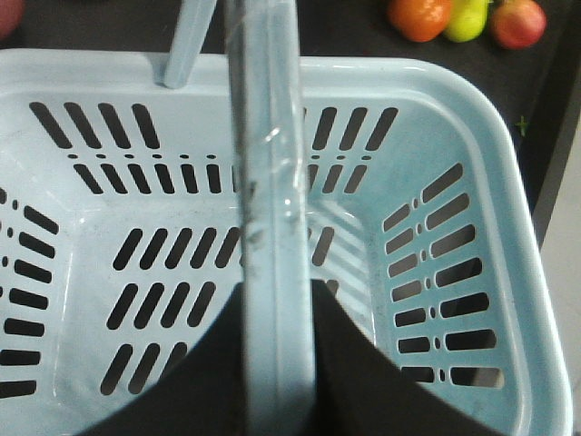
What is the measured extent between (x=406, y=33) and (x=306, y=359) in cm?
64.8

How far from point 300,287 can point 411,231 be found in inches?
8.96

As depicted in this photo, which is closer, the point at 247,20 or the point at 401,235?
the point at 247,20

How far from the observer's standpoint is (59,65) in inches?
8.19

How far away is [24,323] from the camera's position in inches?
11.18

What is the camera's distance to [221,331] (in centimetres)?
8.5

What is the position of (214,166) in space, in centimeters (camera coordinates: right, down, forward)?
(-4.2, -2.1, 29.5)

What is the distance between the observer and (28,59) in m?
0.21

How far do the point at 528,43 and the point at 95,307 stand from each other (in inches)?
25.38

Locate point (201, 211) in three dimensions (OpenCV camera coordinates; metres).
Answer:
(-0.057, 0.009, 0.335)

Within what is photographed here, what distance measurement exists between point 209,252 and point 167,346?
0.07 meters

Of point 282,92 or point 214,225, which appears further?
point 214,225

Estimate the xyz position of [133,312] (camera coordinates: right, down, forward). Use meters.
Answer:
(-0.099, 0.078, 0.309)

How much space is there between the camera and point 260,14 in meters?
0.09

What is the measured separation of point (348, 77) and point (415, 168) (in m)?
0.08

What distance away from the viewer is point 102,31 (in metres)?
0.52

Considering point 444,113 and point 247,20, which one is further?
point 444,113

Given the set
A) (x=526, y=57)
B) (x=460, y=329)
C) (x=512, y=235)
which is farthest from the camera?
(x=526, y=57)

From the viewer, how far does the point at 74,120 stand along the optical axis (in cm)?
24.9

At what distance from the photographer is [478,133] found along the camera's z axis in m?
0.22

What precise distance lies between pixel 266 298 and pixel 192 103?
159 mm

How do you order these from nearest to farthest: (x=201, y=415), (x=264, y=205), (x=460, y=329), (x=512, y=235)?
(x=201, y=415) → (x=264, y=205) → (x=512, y=235) → (x=460, y=329)

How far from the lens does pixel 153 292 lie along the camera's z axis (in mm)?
316
